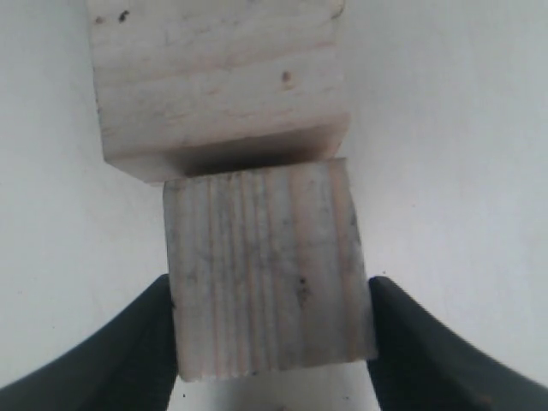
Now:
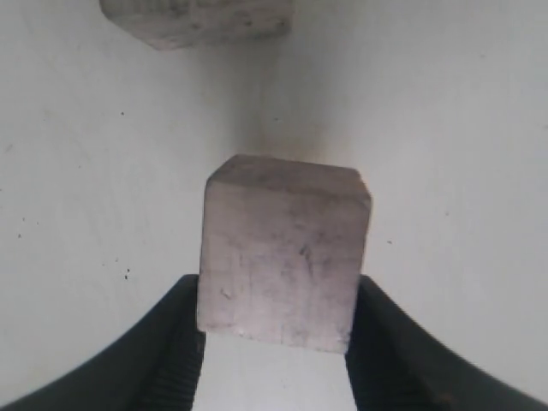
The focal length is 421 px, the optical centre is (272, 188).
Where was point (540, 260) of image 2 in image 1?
out of view
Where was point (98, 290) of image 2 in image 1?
out of view
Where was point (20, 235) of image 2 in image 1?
out of view
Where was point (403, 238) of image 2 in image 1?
out of view
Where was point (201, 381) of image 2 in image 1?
on the gripper
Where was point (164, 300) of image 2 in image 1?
on the gripper
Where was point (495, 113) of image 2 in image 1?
out of view
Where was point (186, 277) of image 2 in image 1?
on the gripper
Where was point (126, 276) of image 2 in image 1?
out of view
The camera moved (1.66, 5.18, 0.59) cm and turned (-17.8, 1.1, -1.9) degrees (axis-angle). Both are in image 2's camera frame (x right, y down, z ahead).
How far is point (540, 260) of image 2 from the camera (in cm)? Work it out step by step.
Match in image 1: out of view, so can't triangulate
Depth by eye ≈ 15.9 cm
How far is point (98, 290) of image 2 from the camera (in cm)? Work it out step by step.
Match in image 1: out of view, so can't triangulate
Depth by eye ≈ 16.5 cm
